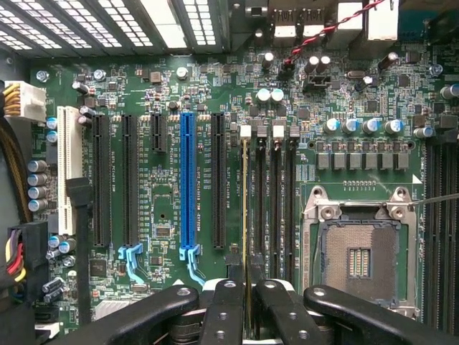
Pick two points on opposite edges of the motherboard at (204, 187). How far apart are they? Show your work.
Real size ≈ 26.6 cm
Edges: (48, 193), (425, 179)
Size in pixels = √((425 − 48)² + (193 − 179)²) = 377 px
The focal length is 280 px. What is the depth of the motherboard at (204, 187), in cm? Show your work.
Distance from the camera = focal length × real size ÷ size in pixels = 280 × 26.6 ÷ 377 = 19.8 cm
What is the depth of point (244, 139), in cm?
18.2
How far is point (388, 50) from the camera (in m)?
0.189
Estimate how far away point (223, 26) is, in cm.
16.2
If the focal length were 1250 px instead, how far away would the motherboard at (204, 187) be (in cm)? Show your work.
Distance from the camera = focal length × real size ÷ size in pixels = 1250 × 26.6 ÷ 377 = 88.2 cm
